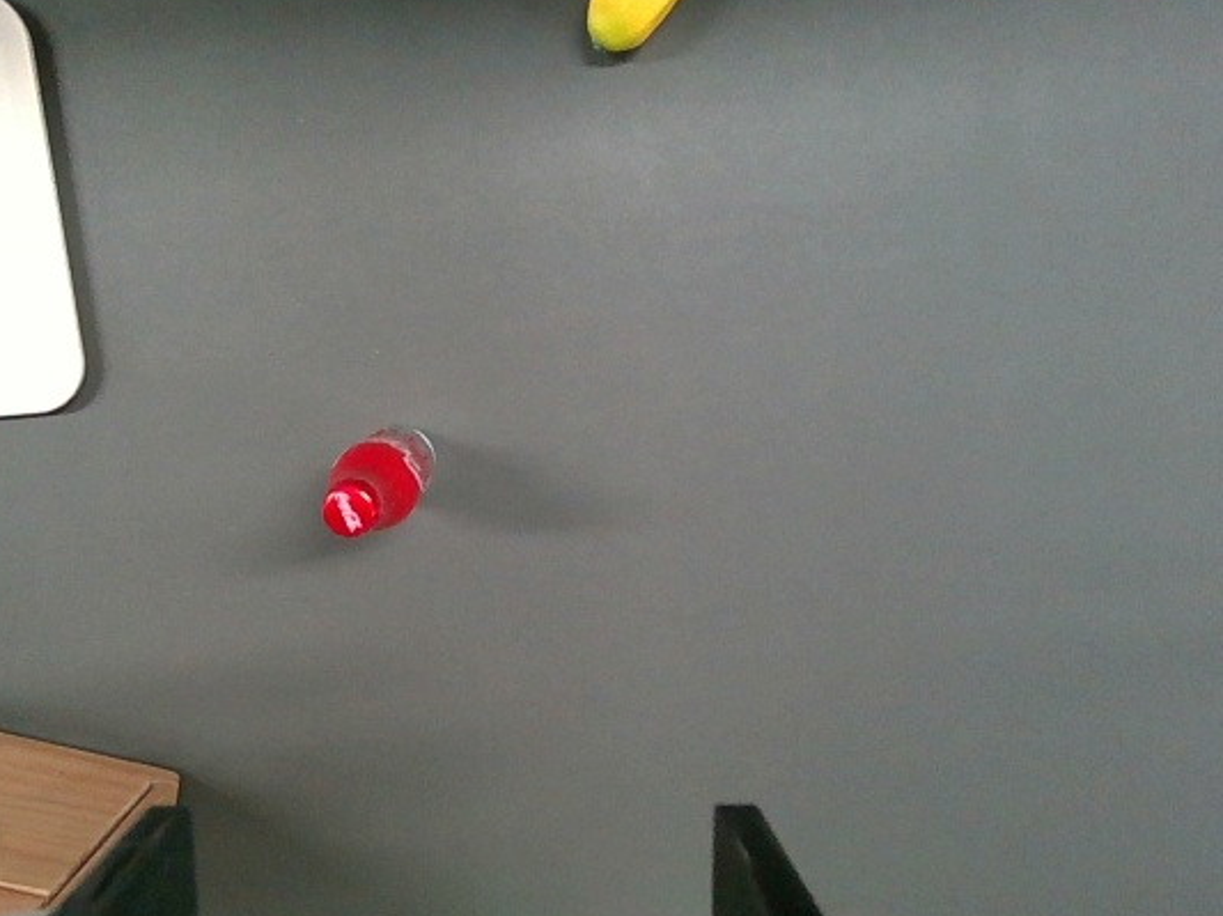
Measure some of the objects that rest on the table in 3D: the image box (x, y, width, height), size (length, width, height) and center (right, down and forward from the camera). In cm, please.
red bottle: [324, 429, 112, 108], [5.2, 4.7, 13.6], [-13.5, 1.1, 52.7] cm

